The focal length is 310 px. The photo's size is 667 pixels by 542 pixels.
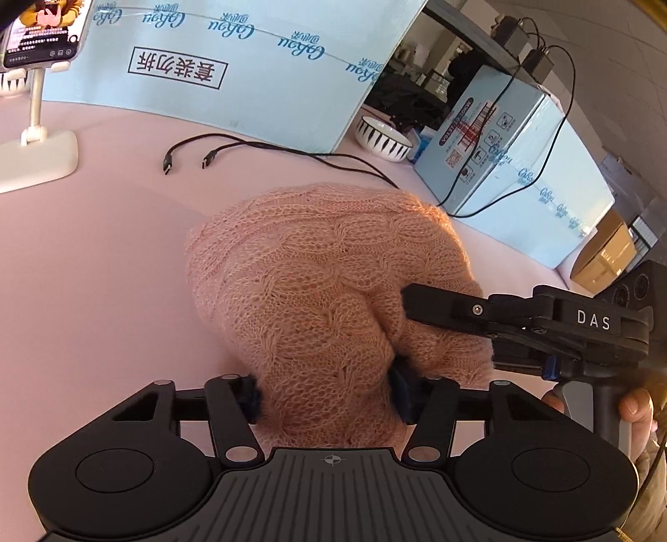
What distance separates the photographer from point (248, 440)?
6.7 centimetres

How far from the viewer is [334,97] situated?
330mm

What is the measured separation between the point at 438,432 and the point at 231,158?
317mm

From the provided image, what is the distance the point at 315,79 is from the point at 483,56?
12.57 inches

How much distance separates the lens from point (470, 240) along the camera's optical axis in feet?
1.534

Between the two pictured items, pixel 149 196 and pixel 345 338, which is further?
pixel 149 196

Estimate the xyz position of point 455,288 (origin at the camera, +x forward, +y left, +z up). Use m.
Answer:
(0.148, -0.061, 0.000)

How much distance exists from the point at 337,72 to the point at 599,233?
936 millimetres

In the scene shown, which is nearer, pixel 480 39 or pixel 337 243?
pixel 337 243

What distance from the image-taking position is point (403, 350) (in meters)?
0.140

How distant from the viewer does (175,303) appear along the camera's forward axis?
16.4 cm

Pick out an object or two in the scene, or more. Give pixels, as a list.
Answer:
- folded pink cable-knit sweater [325, 292]

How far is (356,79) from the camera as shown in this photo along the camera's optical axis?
0.314m

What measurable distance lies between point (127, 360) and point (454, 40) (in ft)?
13.759

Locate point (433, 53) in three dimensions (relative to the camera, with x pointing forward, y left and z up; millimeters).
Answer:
(2912, -1239, 2918)

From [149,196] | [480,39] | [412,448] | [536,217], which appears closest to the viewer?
[412,448]

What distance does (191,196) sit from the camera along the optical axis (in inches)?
9.06

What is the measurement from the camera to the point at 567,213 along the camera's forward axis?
527mm
